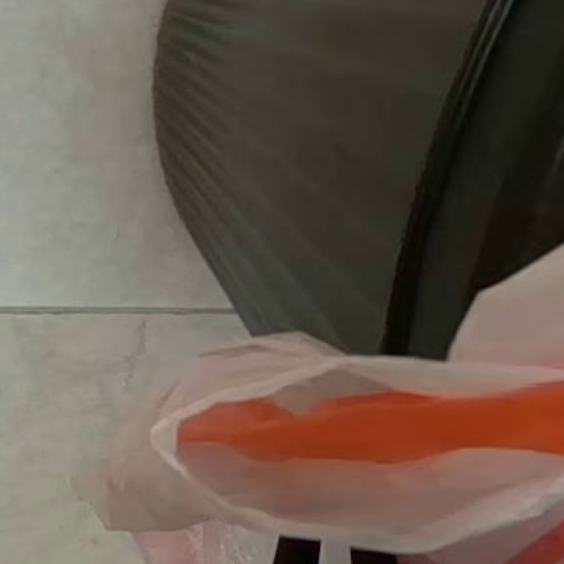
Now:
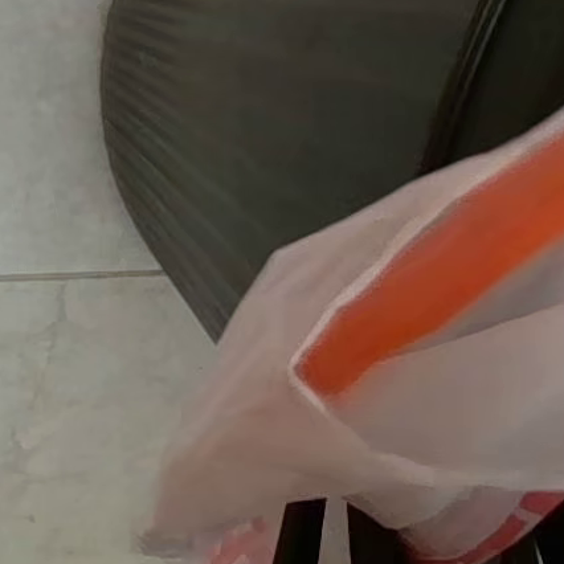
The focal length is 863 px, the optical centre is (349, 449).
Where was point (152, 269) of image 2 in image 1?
[227, 306]
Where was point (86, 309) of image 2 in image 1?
[164, 343]
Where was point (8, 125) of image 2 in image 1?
[107, 167]
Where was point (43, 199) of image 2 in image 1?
[133, 237]
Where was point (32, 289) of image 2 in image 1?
[115, 322]
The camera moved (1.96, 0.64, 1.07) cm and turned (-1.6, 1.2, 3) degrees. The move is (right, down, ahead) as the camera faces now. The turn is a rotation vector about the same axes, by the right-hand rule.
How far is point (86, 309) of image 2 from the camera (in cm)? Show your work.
Match in image 1: (164, 343)
Lens distortion: small
Without the rotation = (164, 343) rotated by (1.6, -1.2, -3) degrees = (138, 328)
Parallax in x = 138 − 86 = 52 px
Pixels from centre = 138 − 349 = -211 px
Depth = (focal length × move right − pixels from centre × move ahead) ÷ parallax = (863 × 1.96 − (-211) × 1.07) ÷ 52 = (1691.48 − (-225.77)) ÷ 52 = 1917.25 ÷ 52 = 36.9 cm
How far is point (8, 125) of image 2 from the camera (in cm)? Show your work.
Match in image 1: (107, 167)
Lens distortion: small
Without the rotation = (107, 167) rotated by (1.6, -1.2, -3) degrees = (70, 152)
Parallax in x = 70 − 8 = 62 px
Pixels from centre = 70 − 349 = -279 px
Depth = (focal length × move right − pixels from centre × move ahead) ÷ parallax = (863 × 1.96 − (-279) × 1.07) ÷ 62 = (1691.48 − (-298.53)) ÷ 62 = 1990.01 ÷ 62 = 32.1 cm
